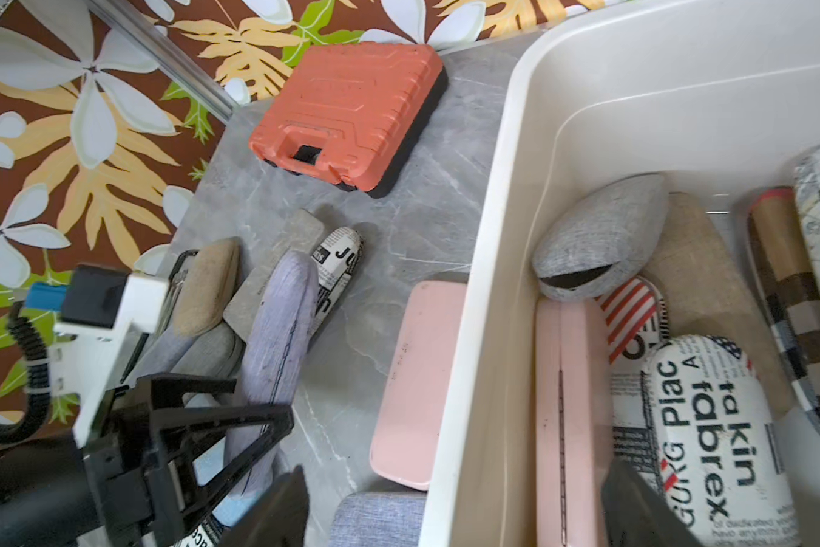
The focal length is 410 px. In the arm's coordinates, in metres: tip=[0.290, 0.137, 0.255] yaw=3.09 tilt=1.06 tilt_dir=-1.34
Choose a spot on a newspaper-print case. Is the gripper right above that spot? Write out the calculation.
Newspaper-print case: pixel (720, 453)
Spot straight below the gripper: (566, 509)
Gap right in the image ≈ 0.075 m
Gap up in the image ≈ 0.025 m
Image right, in the arm's axes = (cos(yaw), sin(yaw)) = (cos(3.09), sin(3.09)) = (-0.999, 0.052)
Image up, in the arm's axes = (-sin(yaw), cos(yaw)) = (-0.052, -0.999)
Move = gap right × image right + gap up × image up = 0.075 × (-0.999, 0.052) + 0.025 × (-0.052, -0.999) = (-0.076, -0.021) m
Goal = tip + move = (0.290, 0.137) + (-0.076, -0.021) = (0.214, 0.116) m
Length of the move = √((-0.076)² + (-0.021)²) = 0.079 m
Lined up (within 0.02 m)? 0.079 ≥ 0.02, so no
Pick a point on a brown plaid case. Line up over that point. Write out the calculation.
Brown plaid case: pixel (808, 353)
Spot straight below the gripper: (566, 509)
Gap right in the image ≈ 0.132 m
Gap up in the image ≈ 0.072 m
Image right, in the arm's axes = (cos(yaw), sin(yaw)) = (cos(3.09), sin(3.09)) = (-0.999, 0.052)
Image up, in the arm's axes = (-sin(yaw), cos(yaw)) = (-0.052, -0.999)
Move = gap right × image right + gap up × image up = 0.132 × (-0.999, 0.052) + 0.072 × (-0.052, -0.999) = (-0.136, -0.065) m
Goal = tip + move = (0.290, 0.137) + (-0.136, -0.065) = (0.154, 0.072) m
Length of the move = √((-0.136)² + (-0.065)²) = 0.151 m
Lined up to begin with (within 0.02 m)? 0.151 ≥ 0.02, so no
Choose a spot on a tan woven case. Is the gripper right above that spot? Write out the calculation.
Tan woven case: pixel (708, 289)
Spot straight below the gripper: (566, 509)
Gap right in the image ≈ 0.097 m
Gap up in the image ≈ 0.121 m
Image right, in the arm's axes = (cos(yaw), sin(yaw)) = (cos(3.09), sin(3.09)) = (-0.999, 0.052)
Image up, in the arm's axes = (-sin(yaw), cos(yaw)) = (-0.052, -0.999)
Move = gap right × image right + gap up × image up = 0.097 × (-0.999, 0.052) + 0.121 × (-0.052, -0.999) = (-0.103, -0.116) m
Goal = tip + move = (0.290, 0.137) + (-0.103, -0.116) = (0.187, 0.021) m
Length of the move = √((-0.103)² + (-0.116)²) = 0.155 m
Lined up (within 0.02 m)? 0.155 ≥ 0.02, so no
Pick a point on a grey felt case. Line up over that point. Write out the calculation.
Grey felt case: pixel (600, 239)
Spot straight below the gripper: (566, 509)
Gap right in the image ≈ 0.042 m
Gap up in the image ≈ 0.106 m
Image right, in the arm's axes = (cos(yaw), sin(yaw)) = (cos(3.09), sin(3.09)) = (-0.999, 0.052)
Image up, in the arm's axes = (-sin(yaw), cos(yaw)) = (-0.052, -0.999)
Move = gap right × image right + gap up × image up = 0.042 × (-0.999, 0.052) + 0.106 × (-0.052, -0.999) = (-0.047, -0.104) m
Goal = tip + move = (0.290, 0.137) + (-0.047, -0.104) = (0.243, 0.033) m
Length of the move = √((-0.047)² + (-0.104)²) = 0.114 m
Lined up to begin with (within 0.02 m)? 0.114 ≥ 0.02, so no
